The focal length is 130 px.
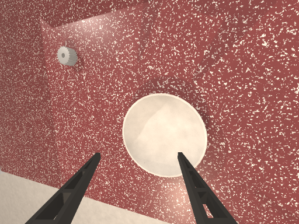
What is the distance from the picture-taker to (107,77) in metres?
0.264

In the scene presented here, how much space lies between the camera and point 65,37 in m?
0.285

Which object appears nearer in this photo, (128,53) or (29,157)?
(128,53)

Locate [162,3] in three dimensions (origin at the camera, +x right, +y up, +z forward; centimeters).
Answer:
(2.1, 17.0, 21.0)

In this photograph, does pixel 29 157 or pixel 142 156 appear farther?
pixel 29 157

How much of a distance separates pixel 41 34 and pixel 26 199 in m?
2.654

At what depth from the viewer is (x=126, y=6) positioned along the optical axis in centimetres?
23.0

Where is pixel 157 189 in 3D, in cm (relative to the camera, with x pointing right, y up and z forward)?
(1.7, -15.3, 26.3)

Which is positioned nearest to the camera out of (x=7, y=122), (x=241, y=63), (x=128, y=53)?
(x=241, y=63)

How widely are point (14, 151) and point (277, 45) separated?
0.670 meters

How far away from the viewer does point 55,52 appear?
0.300 meters

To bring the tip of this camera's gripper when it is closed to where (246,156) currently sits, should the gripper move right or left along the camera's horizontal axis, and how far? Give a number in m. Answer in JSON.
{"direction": "right", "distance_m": 0.157}

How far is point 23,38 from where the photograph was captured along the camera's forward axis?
0.330m

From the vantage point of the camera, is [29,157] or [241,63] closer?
[241,63]

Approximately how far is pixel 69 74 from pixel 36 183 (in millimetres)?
2263

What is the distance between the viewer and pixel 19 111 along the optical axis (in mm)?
380

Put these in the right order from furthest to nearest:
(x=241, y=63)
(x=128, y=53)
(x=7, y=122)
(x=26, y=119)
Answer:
(x=7, y=122)
(x=26, y=119)
(x=128, y=53)
(x=241, y=63)

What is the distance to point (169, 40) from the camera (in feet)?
0.703

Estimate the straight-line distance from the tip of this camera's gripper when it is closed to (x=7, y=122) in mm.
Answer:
491

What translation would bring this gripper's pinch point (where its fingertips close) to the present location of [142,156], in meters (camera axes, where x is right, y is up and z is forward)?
(-0.001, -0.032, 0.096)

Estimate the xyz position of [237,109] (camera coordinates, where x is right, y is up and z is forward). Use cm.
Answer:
(12.9, 0.4, 19.6)

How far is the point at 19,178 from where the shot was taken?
1925 millimetres

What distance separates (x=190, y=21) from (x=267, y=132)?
19.4 cm

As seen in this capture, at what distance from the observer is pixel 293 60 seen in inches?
6.61

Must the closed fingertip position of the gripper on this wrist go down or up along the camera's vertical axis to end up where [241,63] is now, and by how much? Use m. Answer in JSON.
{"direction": "up", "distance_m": 0.116}

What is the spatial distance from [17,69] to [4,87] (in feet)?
0.280

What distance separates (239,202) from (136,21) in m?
0.340
